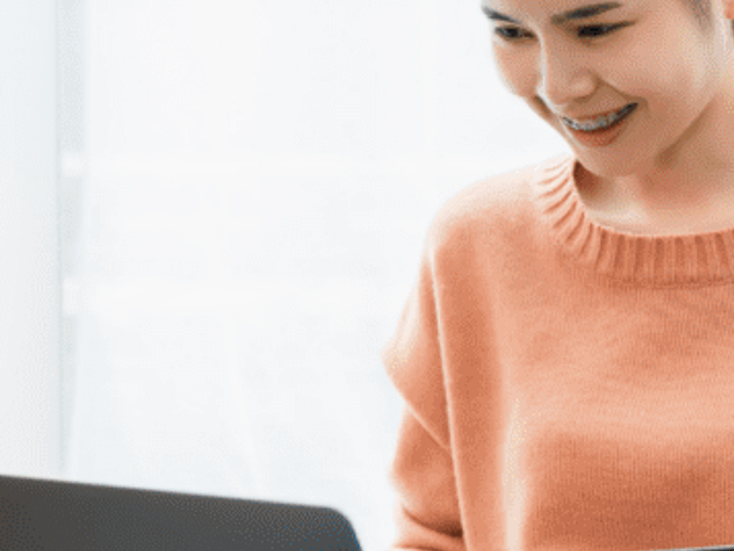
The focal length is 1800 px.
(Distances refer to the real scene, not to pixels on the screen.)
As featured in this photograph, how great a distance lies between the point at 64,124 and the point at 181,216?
0.48 feet

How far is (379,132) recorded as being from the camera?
5.44 ft

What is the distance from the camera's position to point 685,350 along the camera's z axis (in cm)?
101

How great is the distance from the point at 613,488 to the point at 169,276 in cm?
76

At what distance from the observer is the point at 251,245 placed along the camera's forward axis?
1.68 metres

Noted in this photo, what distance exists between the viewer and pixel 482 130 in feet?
5.42

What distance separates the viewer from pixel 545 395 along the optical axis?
1.04 meters

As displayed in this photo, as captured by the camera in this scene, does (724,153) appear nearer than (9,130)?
Yes

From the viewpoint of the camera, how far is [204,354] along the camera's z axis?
5.54 feet

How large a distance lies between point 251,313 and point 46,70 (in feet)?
0.96

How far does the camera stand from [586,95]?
992 mm

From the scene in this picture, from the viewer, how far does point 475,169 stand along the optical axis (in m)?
1.66

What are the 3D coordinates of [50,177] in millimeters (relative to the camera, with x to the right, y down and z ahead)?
(-289, -89, 1636)

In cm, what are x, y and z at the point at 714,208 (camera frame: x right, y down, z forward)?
(20, -4, 104)

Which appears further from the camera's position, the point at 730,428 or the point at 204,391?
the point at 204,391

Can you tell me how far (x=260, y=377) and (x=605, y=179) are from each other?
0.64 m

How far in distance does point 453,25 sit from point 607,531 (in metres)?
0.73

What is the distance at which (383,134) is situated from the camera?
5.44 feet

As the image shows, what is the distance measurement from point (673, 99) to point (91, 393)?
2.79ft

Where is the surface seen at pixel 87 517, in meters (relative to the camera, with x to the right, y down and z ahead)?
(-0.12, 0.10, 0.77)

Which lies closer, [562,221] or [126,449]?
[562,221]
